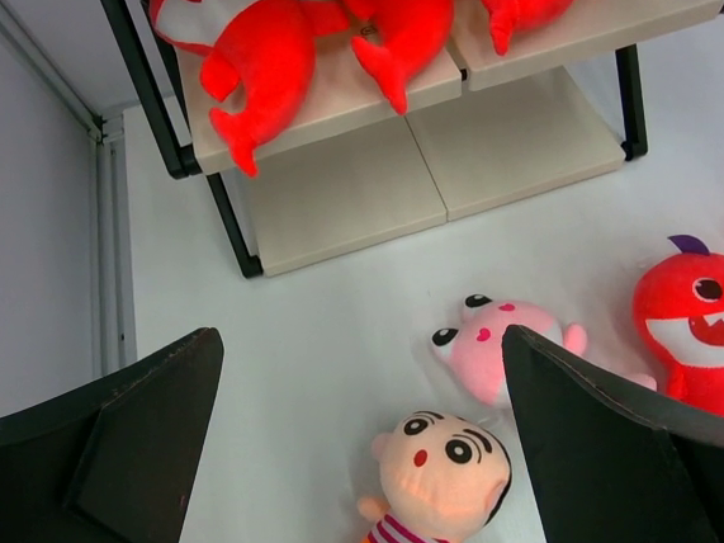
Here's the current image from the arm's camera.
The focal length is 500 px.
sensor-to-spot at pixel (74, 74) distance	0.72 m
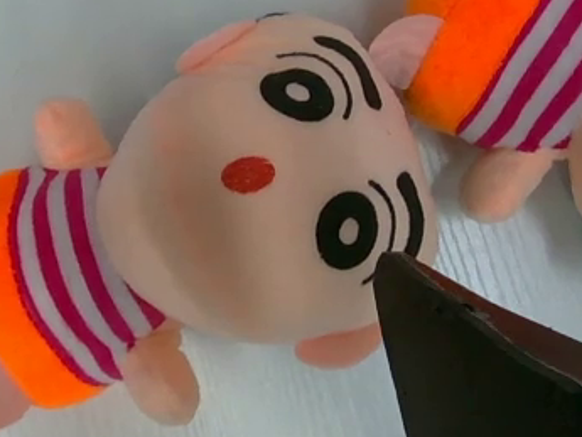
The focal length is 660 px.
sensor-to-spot at pixel (279, 2) distance	0.27 m
